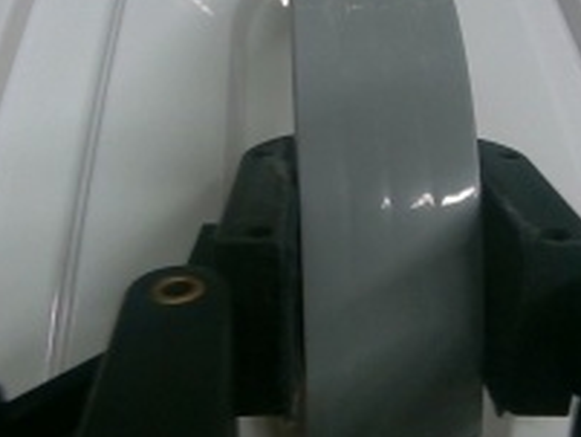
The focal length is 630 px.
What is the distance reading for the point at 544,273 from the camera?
7.3cm

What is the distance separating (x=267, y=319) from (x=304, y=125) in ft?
0.089

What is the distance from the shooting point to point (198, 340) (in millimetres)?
65

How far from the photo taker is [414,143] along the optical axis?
0.283 ft

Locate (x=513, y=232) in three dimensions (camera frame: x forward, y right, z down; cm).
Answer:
(7.6, 2.7, 0.2)

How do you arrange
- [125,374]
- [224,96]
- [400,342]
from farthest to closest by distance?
[224,96] → [400,342] → [125,374]

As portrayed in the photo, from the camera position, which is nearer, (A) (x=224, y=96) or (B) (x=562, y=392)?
(B) (x=562, y=392)

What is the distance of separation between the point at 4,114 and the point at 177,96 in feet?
0.107

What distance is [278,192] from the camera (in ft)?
0.283

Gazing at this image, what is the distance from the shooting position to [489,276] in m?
0.083

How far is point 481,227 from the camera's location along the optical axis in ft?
0.280

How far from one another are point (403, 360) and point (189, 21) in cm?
9.7

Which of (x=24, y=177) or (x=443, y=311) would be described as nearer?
(x=443, y=311)

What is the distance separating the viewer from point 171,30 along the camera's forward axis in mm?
142

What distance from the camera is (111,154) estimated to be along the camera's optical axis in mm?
117

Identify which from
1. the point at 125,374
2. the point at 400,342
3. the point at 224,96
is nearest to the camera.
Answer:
the point at 125,374

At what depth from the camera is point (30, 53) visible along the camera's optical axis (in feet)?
0.418

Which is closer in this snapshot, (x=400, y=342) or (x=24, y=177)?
(x=400, y=342)

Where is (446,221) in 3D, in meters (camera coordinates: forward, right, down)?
(0.085, 0.021, 0.000)

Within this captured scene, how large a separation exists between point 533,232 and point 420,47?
0.034m

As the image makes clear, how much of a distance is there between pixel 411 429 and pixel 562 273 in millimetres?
30

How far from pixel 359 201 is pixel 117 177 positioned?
0.051 meters

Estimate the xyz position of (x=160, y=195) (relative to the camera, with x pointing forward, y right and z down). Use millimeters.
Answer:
(114, -23, -4)
